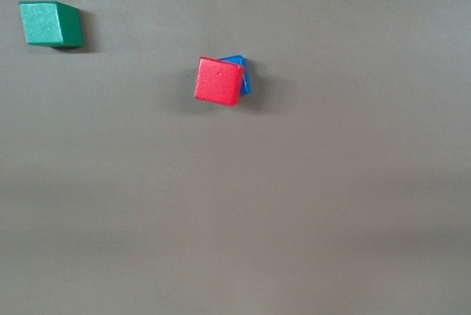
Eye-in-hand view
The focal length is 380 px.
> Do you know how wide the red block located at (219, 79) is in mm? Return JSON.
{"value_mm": 54}
